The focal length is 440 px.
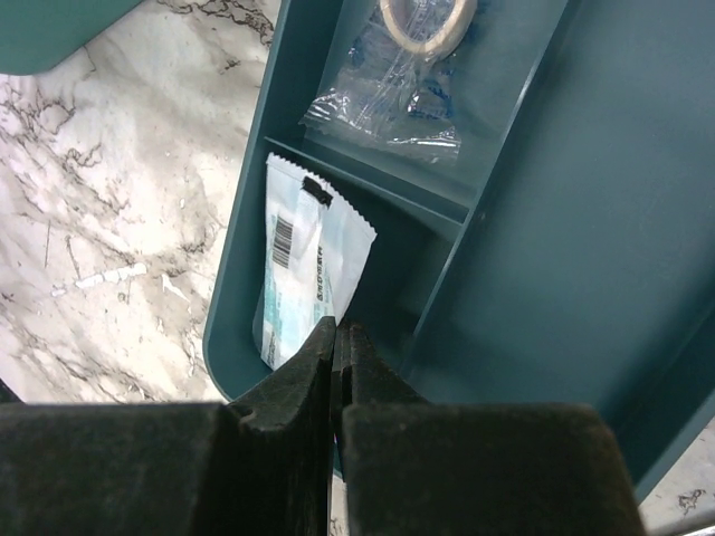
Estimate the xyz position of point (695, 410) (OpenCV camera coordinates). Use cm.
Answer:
(8.8, 3.7, 11.3)

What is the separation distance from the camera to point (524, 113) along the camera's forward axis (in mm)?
134

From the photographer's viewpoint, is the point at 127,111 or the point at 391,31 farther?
the point at 127,111

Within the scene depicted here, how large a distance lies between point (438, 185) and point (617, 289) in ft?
0.216

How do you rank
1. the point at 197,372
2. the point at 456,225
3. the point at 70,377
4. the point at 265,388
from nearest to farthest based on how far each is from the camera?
the point at 265,388
the point at 456,225
the point at 197,372
the point at 70,377

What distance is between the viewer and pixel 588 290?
0.140 m

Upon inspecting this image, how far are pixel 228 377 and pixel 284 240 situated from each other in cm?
6.7

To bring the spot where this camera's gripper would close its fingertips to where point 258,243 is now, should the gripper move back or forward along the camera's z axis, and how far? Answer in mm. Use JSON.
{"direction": "forward", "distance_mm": 22}

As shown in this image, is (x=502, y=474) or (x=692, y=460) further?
(x=692, y=460)

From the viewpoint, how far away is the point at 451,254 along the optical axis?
14.6 cm

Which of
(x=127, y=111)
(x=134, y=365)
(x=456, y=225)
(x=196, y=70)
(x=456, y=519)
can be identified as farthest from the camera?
(x=134, y=365)

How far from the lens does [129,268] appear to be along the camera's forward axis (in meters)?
0.232

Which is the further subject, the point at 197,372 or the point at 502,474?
the point at 197,372

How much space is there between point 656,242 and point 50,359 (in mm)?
337

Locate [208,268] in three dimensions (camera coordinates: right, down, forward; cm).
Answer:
(-7.2, -0.1, 20.8)

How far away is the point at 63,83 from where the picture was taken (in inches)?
8.71

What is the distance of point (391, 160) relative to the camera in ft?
0.516

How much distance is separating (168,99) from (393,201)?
0.381 feet

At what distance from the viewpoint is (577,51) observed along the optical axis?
0.126 metres

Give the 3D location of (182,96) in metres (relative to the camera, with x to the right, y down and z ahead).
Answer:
(-0.078, -0.076, 0.191)

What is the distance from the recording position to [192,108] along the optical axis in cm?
19.1

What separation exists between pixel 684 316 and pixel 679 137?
2.06 inches

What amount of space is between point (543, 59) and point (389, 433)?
0.419 feet

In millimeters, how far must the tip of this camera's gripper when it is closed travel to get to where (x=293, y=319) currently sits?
29

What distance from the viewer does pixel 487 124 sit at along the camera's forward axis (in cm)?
14.1

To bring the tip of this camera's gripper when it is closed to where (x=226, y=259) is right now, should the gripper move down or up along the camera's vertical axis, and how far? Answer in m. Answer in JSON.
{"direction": "up", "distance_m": 0.022}

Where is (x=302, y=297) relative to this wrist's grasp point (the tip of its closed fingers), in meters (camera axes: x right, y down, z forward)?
(-0.015, -0.008, 0.015)
